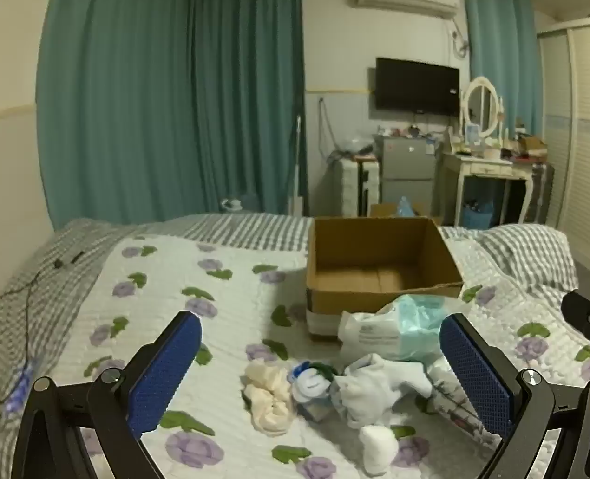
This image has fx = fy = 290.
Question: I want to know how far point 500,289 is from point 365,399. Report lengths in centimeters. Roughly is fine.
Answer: 31 cm

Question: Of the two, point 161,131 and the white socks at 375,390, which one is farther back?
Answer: Point 161,131

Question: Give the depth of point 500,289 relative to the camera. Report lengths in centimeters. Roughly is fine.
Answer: 39 cm

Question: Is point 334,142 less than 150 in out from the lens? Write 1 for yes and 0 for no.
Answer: 1

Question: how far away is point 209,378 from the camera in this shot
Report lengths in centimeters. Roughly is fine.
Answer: 29 cm

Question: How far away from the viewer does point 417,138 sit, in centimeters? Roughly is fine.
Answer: 178 cm

